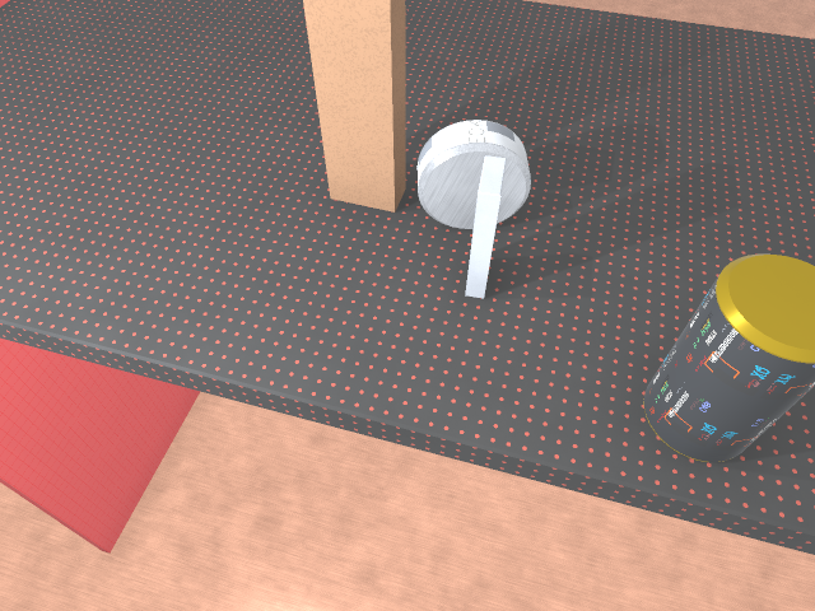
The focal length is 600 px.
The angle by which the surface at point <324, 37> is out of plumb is 0 deg.
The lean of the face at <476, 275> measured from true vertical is 0 deg.
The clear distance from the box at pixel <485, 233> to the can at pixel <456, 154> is 3.0 centimeters.
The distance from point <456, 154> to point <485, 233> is 7.0 centimeters.
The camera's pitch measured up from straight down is 37 deg.
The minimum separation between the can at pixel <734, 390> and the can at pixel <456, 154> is 15.6 centimeters.
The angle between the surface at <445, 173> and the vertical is 0 deg.
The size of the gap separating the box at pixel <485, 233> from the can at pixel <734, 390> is 12.6 centimeters.
